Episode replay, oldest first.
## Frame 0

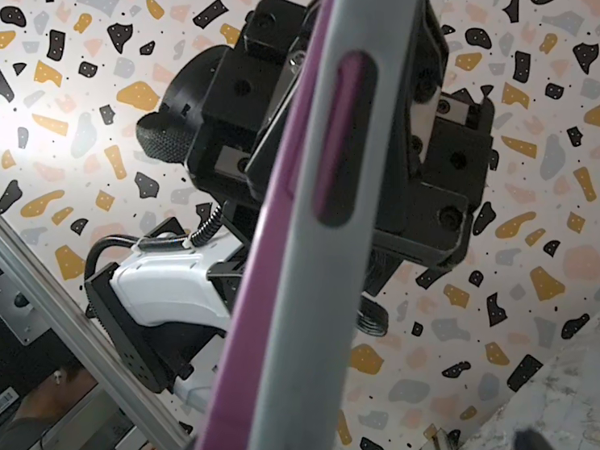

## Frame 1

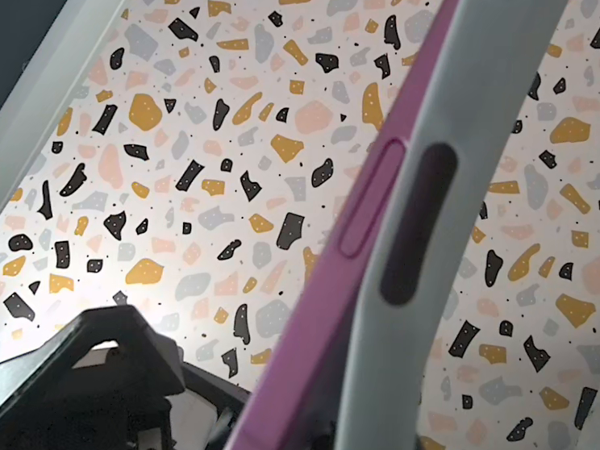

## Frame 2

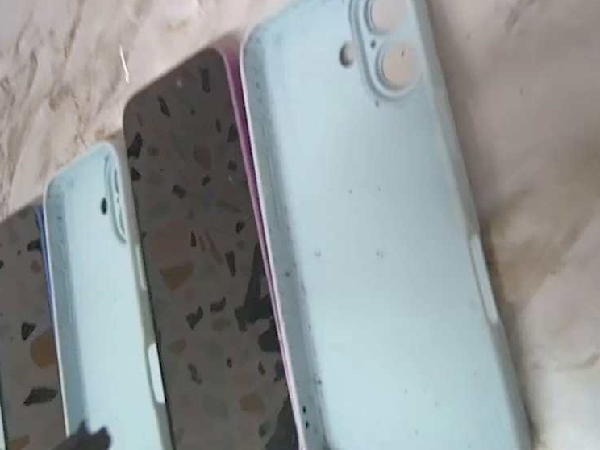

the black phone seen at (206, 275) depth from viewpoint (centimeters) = 22
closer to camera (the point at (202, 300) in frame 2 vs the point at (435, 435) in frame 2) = point at (435, 435) in frame 2
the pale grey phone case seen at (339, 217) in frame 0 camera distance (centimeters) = 7
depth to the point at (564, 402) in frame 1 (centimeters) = 77
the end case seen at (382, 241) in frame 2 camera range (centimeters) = 17
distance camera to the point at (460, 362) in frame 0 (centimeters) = 82
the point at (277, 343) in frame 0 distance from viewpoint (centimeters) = 7
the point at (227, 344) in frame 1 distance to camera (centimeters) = 89
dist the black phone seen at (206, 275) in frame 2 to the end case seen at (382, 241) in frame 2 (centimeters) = 8
